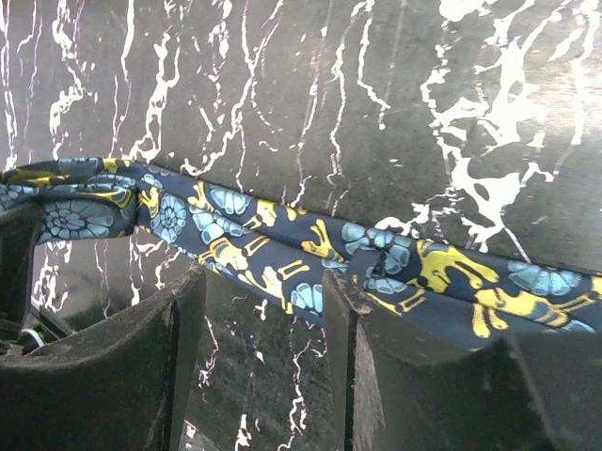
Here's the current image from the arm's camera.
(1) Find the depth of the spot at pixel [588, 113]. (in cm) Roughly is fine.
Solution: 16 cm.
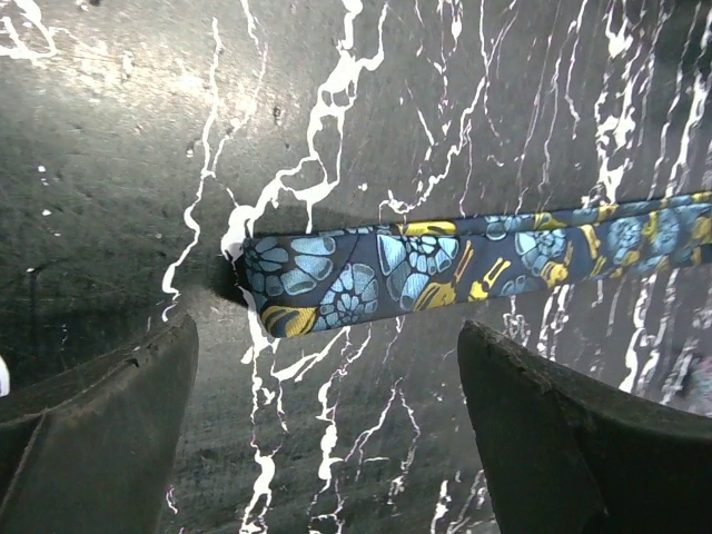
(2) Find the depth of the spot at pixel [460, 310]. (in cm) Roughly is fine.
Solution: 26 cm.
